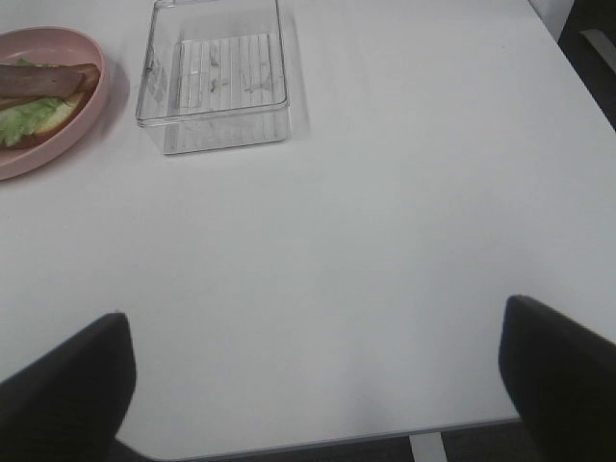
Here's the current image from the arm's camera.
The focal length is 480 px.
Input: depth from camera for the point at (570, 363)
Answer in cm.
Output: Estimated at 9.2 cm.
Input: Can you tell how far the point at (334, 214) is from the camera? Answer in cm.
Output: Roughly 39.4 cm.
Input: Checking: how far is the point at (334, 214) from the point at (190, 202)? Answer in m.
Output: Around 0.125 m.
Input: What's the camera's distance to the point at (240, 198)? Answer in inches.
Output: 16.2 in, roughly.
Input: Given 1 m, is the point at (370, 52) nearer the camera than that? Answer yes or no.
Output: Yes.
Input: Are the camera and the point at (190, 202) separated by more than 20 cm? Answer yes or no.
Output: Yes.
